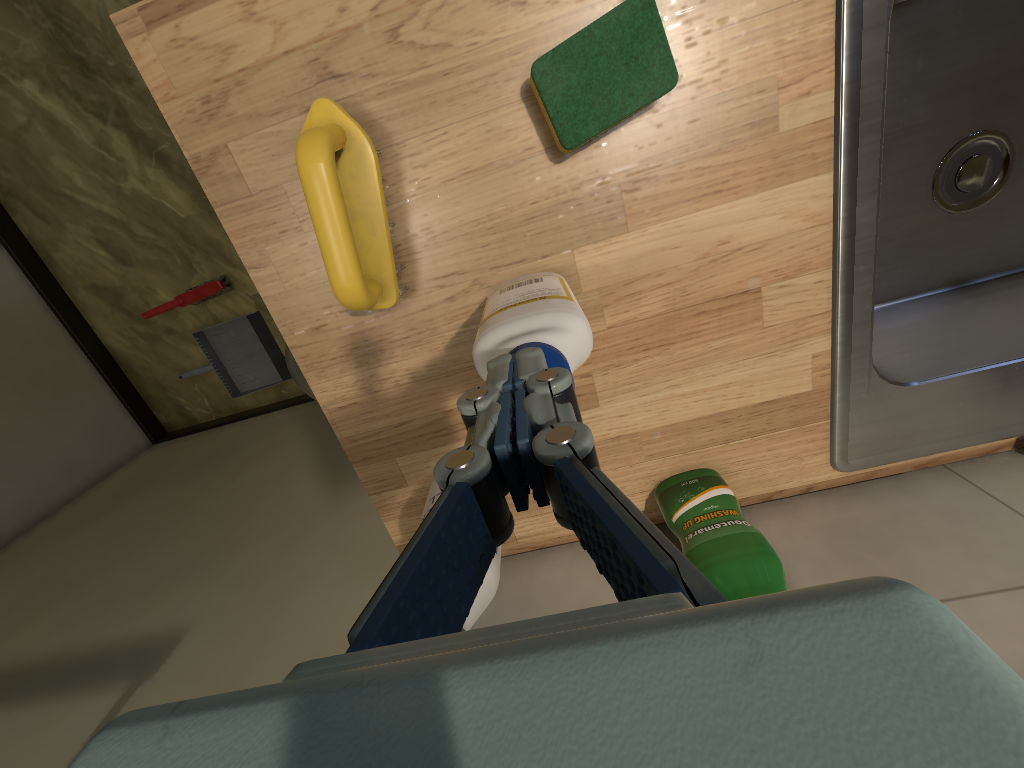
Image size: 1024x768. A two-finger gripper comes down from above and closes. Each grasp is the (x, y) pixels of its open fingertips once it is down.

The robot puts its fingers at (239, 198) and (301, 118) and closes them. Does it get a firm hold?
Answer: No

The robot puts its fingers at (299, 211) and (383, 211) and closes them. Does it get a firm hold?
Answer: Yes

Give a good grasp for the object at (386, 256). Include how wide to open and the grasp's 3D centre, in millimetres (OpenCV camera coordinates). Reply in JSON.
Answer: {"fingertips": [[307, 254], [393, 231]], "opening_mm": 74, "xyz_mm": [-130, -113, 337]}

